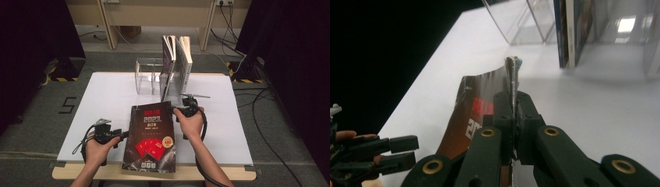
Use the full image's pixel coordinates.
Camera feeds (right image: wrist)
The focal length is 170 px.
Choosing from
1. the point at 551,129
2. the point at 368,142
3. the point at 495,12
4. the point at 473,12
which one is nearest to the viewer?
the point at 551,129

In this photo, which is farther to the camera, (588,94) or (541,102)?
(541,102)

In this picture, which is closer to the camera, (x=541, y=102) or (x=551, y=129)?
(x=551, y=129)

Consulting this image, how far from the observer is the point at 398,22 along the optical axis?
112.4cm

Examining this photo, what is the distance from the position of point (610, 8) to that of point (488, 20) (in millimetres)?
277

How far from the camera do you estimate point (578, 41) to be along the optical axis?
0.208 meters

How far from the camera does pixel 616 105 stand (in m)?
0.182

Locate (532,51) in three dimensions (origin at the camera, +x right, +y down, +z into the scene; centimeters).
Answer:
(6.6, -7.3, 29.4)

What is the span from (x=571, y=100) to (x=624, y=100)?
0.053m

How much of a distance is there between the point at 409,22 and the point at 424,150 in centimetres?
116.3

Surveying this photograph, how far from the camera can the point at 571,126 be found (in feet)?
0.643

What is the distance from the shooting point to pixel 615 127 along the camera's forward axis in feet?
0.567

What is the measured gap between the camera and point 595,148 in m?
0.172

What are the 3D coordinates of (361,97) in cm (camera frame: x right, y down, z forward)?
(-81.6, 1.9, 102.6)

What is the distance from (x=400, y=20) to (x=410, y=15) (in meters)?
0.082

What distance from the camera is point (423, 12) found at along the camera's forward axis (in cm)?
123.8

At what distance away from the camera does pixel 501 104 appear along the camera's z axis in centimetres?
9.3
